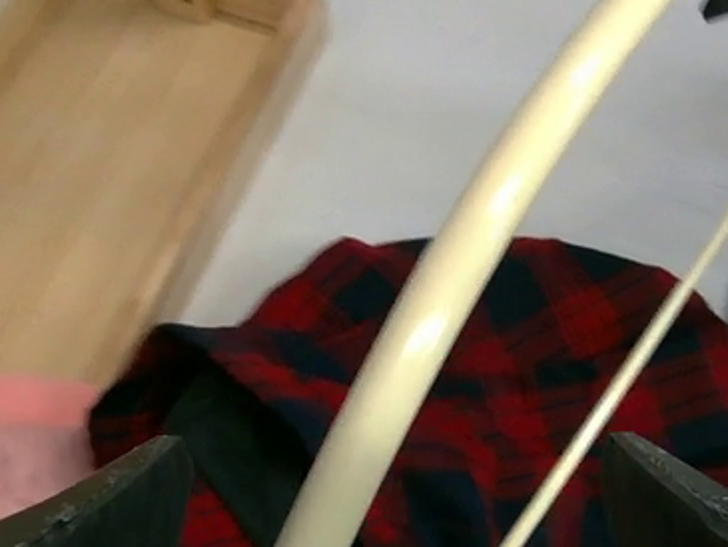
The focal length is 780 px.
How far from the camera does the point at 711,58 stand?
24.93 inches

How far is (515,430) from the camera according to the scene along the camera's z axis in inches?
18.93

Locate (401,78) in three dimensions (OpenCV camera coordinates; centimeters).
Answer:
(3.0, -15.5, 63.7)

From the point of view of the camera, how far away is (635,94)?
62.1 cm

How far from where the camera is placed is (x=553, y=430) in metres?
0.486

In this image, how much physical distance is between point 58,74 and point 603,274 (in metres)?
0.451

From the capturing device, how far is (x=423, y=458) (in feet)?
1.260

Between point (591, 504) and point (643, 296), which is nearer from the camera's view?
point (591, 504)

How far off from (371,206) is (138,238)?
0.561 ft

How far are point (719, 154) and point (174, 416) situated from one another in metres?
0.450

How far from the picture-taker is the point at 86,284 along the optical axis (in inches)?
22.02

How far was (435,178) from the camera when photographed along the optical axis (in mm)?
595

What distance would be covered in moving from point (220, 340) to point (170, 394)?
0.163 ft

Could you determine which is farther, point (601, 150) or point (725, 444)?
point (601, 150)

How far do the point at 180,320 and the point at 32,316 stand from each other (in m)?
0.102

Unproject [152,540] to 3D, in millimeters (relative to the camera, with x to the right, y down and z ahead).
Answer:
(-35, 43, 125)

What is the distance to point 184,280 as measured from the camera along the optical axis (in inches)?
21.25

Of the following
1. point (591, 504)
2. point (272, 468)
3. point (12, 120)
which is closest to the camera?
point (272, 468)

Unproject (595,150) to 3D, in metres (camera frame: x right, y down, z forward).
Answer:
(0.178, -0.095, 0.601)

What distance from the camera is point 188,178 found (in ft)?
1.952

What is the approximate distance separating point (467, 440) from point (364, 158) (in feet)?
0.830

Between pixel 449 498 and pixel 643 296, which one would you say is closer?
pixel 449 498

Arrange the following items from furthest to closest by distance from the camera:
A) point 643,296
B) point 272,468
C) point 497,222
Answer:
1. point 643,296
2. point 272,468
3. point 497,222
